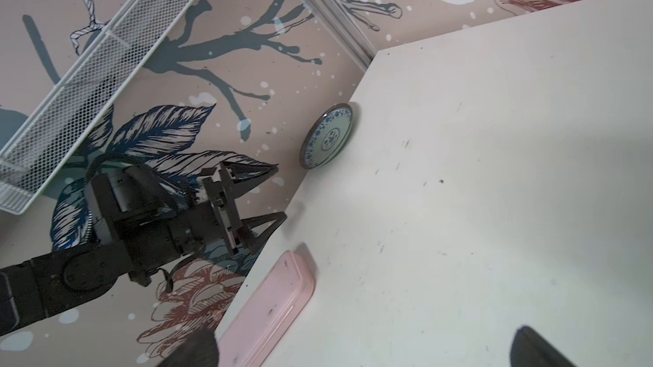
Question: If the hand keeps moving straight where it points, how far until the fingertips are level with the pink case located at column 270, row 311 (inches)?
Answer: 9.0 inches

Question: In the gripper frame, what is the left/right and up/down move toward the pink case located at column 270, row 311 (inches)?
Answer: 5.1 inches to the left, 10.3 inches down

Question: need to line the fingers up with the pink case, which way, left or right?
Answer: Left

